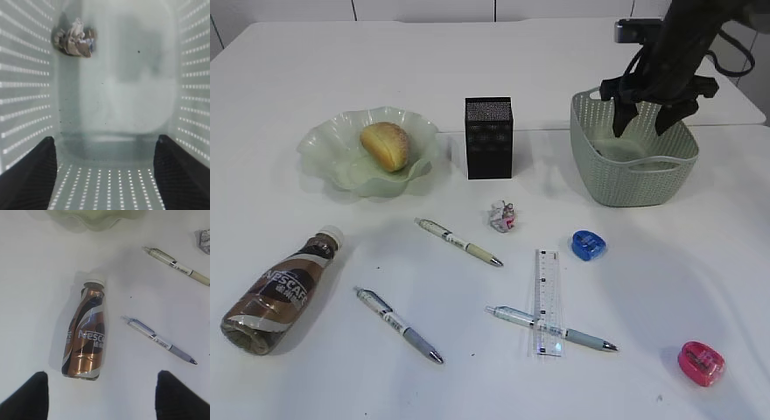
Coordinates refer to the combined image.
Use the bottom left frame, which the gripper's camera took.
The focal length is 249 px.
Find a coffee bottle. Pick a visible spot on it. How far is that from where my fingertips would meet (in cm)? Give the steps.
Where the fingertips would meet: pixel (103, 388), depth ≈ 12.0 cm
Coffee bottle: pixel (87, 339), depth ≈ 35.6 cm
Ahead = object depth − fingertip depth = 35.6 − 12.0 = 23.6 cm
Right of the fingertips ≈ -1.9 cm
Down from the fingertips ≈ -0.9 cm
Straight-line distance = √(ahead² + right² + down²) = √(23.6² + (-1.9)² + (-0.9)²) = 23.7 cm
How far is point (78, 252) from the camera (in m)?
0.428
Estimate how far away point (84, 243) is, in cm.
43.1
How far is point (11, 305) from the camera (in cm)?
40.1
